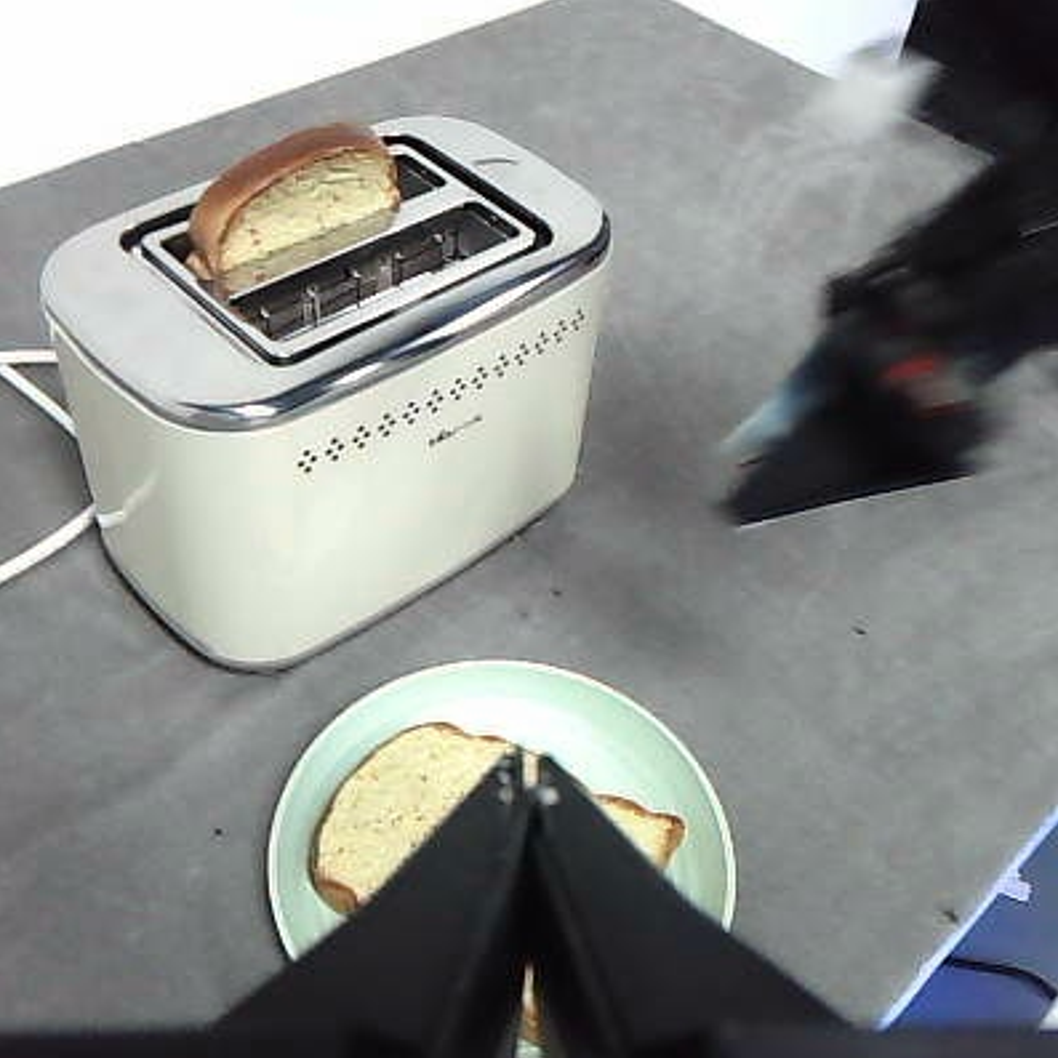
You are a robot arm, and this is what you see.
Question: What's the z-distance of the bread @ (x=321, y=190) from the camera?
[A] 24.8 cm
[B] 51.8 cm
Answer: [B] 51.8 cm

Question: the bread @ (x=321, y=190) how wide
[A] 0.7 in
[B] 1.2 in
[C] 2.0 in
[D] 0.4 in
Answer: [C] 2.0 in

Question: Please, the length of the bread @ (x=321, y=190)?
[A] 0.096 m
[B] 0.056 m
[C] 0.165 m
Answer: [A] 0.096 m

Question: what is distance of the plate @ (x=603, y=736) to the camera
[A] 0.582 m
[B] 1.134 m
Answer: [A] 0.582 m

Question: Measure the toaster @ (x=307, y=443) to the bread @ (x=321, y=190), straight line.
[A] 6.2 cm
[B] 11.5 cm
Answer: [B] 11.5 cm

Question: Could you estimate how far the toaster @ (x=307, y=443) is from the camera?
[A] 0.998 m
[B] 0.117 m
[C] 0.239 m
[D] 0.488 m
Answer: [D] 0.488 m

